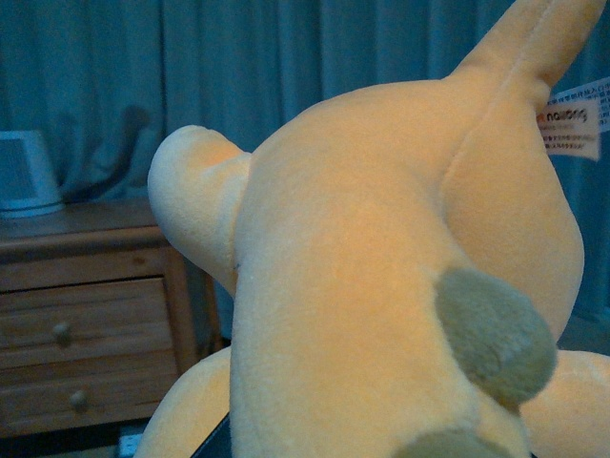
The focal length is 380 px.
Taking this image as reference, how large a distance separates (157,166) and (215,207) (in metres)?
0.04

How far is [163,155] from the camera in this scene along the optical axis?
0.444 ft

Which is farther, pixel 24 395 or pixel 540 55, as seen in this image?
pixel 24 395

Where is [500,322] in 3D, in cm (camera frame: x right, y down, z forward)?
(3.0, 1.4, 5.9)

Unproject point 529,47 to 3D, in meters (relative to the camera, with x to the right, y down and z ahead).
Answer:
(0.075, -0.062, 0.126)

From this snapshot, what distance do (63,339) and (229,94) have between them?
61.3 cm

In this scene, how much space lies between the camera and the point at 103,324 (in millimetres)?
671

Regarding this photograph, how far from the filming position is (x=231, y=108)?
893 mm

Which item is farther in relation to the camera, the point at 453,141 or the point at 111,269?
the point at 111,269

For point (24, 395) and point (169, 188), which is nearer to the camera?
point (169, 188)

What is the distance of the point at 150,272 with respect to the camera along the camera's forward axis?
2.155 ft

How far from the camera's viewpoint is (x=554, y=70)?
5.07 inches

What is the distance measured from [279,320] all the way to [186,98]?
931 millimetres

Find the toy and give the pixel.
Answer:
(362, 285)

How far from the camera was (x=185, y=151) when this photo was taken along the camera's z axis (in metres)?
0.13

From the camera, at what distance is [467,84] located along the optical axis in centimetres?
12.3

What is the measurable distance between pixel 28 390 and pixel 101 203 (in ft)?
1.38

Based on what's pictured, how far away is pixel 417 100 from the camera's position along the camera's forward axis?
114mm
